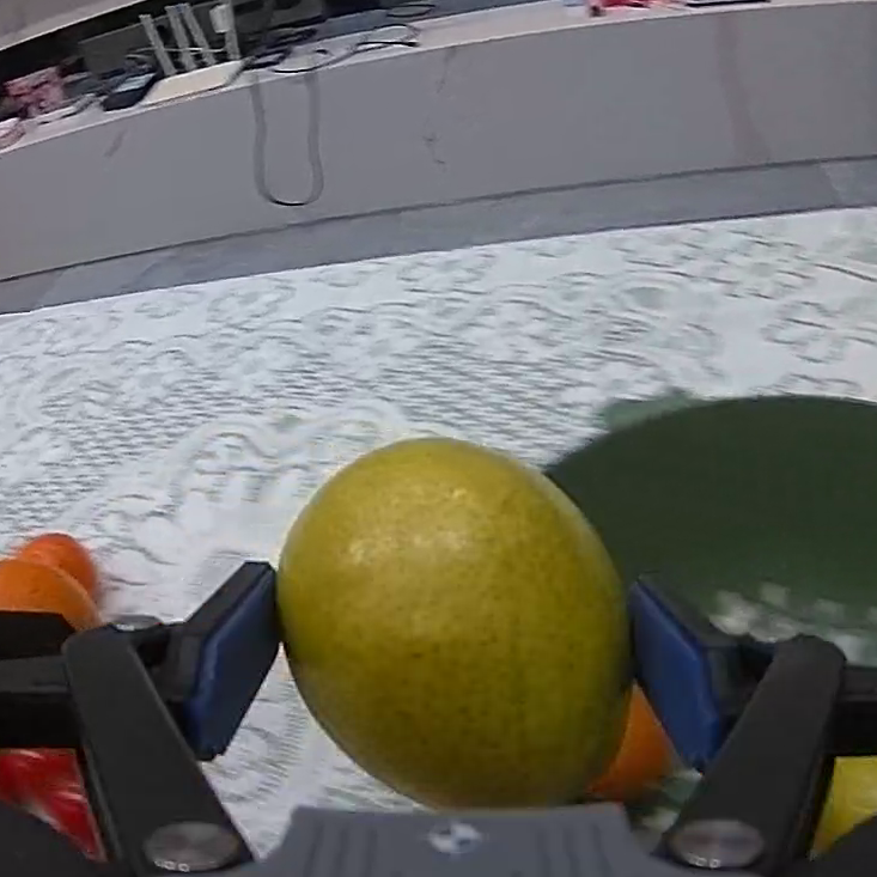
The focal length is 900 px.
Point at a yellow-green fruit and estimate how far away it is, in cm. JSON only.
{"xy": [455, 635], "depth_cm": 11.6}
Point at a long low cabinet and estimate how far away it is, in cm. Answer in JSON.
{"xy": [470, 97], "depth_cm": 157.3}
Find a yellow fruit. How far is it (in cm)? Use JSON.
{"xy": [874, 787], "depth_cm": 18.0}
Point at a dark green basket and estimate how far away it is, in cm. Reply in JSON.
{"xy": [854, 516], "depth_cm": 28.0}
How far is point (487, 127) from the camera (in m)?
1.601
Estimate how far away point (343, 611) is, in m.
0.122
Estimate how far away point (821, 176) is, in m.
1.509
